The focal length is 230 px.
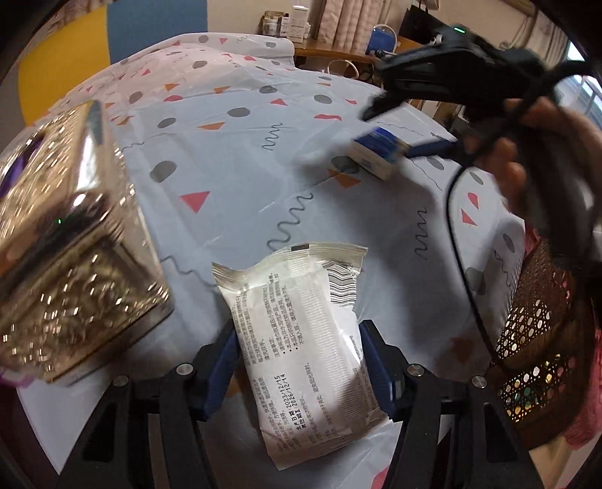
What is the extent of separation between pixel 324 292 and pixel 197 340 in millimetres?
79

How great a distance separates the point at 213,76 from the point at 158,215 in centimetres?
33.0

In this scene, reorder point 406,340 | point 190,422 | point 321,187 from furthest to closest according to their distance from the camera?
point 321,187, point 406,340, point 190,422

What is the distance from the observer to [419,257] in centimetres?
17.7

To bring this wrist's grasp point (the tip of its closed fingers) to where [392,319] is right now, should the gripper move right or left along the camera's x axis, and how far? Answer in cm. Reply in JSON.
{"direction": "right", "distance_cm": 6.4}

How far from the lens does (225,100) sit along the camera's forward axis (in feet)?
0.912

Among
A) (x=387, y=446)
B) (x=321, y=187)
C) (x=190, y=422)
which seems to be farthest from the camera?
(x=321, y=187)

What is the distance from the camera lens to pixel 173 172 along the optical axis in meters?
0.189

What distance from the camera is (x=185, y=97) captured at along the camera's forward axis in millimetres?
273

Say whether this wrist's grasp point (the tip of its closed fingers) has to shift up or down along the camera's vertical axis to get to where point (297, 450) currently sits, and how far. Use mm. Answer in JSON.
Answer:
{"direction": "down", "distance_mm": 49}

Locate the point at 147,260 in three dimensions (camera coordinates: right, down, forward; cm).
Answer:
(-7.1, -0.1, 9.1)

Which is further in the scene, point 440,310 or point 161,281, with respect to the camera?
point 440,310

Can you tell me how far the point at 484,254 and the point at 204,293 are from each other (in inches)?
10.87

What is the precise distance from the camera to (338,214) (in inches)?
7.39

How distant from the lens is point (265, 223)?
172 millimetres

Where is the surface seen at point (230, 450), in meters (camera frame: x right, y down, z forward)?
(-0.037, 0.103, 0.091)

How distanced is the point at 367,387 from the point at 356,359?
0.014 metres

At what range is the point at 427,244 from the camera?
0.186 m

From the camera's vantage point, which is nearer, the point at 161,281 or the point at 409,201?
the point at 161,281

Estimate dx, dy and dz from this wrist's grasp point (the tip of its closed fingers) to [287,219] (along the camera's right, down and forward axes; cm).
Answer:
(-0.8, -6.8, 4.7)

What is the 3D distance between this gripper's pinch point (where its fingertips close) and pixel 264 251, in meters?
0.056

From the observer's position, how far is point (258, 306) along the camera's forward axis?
0.110 m

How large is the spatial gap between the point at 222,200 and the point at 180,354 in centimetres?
12.3

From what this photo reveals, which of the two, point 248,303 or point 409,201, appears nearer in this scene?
point 248,303

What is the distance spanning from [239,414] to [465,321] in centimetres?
18.0

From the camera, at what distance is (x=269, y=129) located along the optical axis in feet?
0.809

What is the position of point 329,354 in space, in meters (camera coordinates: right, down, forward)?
(0.014, 0.041, 0.097)
